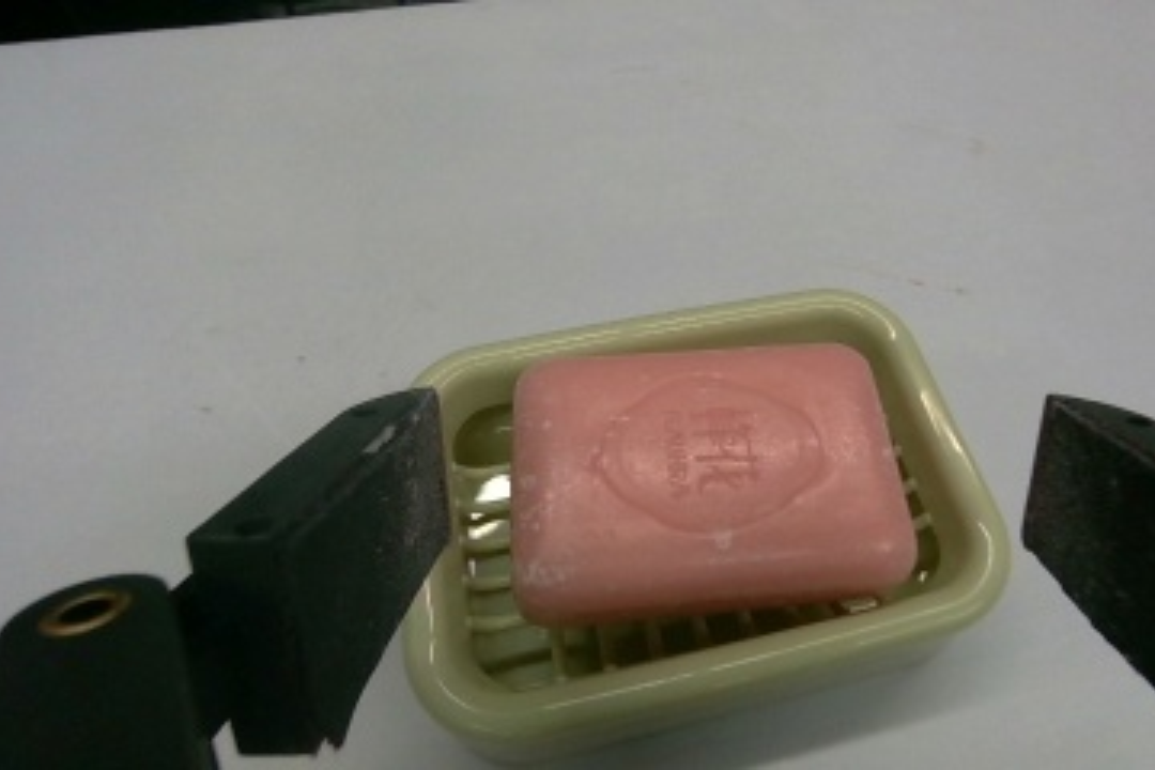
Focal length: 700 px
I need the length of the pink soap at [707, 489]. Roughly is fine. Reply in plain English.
74 mm or so.

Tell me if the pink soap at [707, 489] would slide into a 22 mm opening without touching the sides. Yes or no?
No.

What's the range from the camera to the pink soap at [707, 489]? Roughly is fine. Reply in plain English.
Approximately 130 mm.

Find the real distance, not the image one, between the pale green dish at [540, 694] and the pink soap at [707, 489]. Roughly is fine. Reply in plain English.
Around 47 mm.

